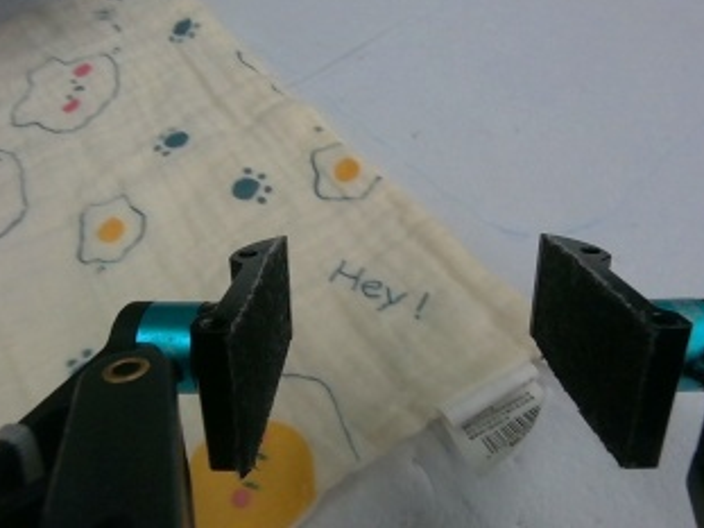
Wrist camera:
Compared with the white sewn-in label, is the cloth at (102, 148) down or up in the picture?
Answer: Up.
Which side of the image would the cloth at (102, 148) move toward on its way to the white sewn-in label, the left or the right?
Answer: Right.
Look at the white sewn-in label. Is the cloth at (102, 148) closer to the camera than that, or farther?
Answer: Farther.
